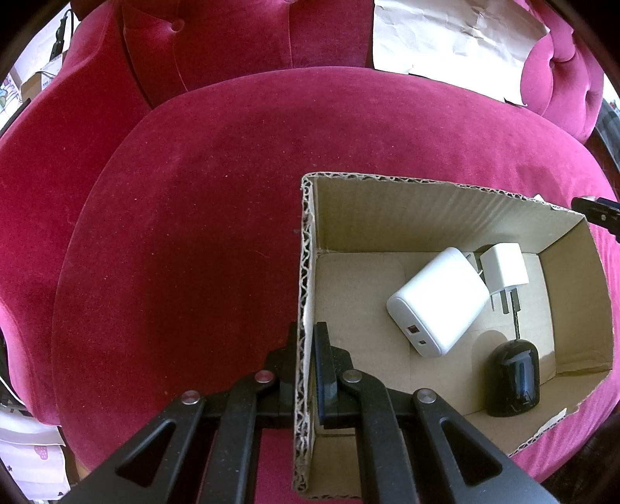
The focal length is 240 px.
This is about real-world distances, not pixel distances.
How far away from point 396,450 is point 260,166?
0.197 metres

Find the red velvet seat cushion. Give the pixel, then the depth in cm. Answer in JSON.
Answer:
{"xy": [194, 233], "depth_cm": 16.0}

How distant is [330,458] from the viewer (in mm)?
102

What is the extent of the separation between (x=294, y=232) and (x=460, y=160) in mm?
173

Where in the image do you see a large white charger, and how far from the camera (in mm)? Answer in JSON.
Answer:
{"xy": [440, 301], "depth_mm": 104}

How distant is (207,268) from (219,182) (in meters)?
0.076

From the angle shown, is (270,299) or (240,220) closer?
(270,299)

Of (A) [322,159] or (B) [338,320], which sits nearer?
(B) [338,320]

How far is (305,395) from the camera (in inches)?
2.61

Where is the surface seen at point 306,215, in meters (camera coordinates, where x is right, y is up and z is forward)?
(0.000, 0.019, 0.087)

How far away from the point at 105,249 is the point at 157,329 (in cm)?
10.9

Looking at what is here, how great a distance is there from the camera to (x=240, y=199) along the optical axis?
167 mm

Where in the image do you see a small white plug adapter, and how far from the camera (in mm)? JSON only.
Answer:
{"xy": [504, 270], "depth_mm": 113}

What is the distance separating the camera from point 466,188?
88mm

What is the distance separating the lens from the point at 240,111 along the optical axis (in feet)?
0.716

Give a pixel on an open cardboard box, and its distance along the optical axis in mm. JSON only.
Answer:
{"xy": [306, 252], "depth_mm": 83}

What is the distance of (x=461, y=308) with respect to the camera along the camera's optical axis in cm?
10.4

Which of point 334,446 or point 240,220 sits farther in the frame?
point 240,220

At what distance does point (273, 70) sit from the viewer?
277 mm

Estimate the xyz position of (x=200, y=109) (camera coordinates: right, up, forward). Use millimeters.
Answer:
(-136, 201, 233)

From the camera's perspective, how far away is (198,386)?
4.73 inches
